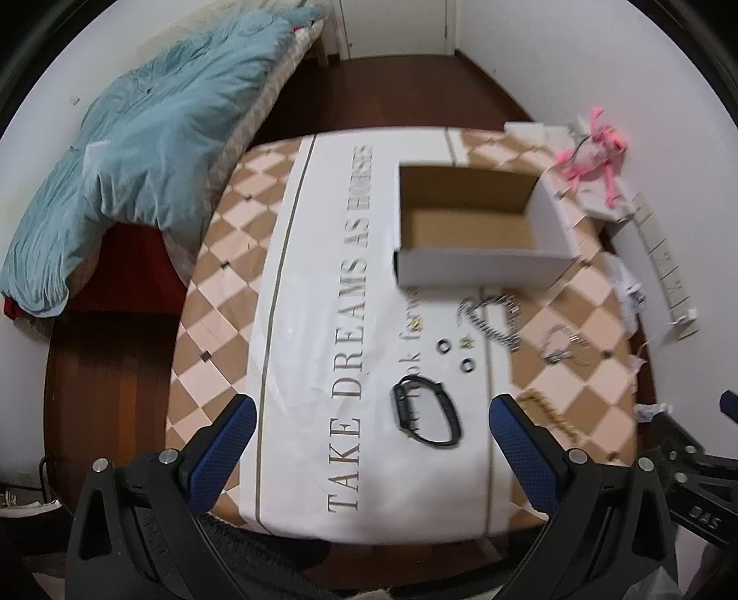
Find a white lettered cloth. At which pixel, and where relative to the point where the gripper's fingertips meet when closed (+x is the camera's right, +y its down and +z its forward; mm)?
(323, 277), offset (-53, -74, 178)

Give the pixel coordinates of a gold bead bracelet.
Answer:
[556,416]

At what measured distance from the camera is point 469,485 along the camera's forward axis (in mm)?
216

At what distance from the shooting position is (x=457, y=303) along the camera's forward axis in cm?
28.3

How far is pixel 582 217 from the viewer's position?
12.29 inches

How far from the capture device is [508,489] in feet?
0.684

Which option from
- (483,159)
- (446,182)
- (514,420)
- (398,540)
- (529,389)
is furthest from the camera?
(483,159)

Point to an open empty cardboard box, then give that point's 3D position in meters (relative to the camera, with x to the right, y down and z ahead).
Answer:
(466, 225), at (0.114, -0.105, 0.316)

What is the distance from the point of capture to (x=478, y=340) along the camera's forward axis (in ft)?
0.876

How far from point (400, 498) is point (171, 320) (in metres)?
0.987

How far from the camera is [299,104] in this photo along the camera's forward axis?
1290 millimetres

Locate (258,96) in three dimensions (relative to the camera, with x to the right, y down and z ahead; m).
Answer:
(-0.301, -0.577, 0.543)

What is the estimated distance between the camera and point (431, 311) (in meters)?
0.283

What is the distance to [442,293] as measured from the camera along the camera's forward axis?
28.9cm

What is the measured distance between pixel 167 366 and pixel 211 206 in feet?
2.167

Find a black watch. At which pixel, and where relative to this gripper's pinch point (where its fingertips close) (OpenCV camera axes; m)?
(427, 411), offset (0.052, 0.055, 0.117)

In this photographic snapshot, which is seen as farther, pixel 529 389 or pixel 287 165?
pixel 287 165

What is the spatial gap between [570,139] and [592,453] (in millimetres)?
1040

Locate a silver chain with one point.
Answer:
(491, 319)

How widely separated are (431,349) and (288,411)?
15.2 cm

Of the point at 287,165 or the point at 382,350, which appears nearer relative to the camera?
the point at 382,350

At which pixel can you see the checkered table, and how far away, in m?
(221, 295), 0.314 m

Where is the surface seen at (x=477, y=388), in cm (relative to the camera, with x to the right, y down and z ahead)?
(10.1, 7.2, 25.0)
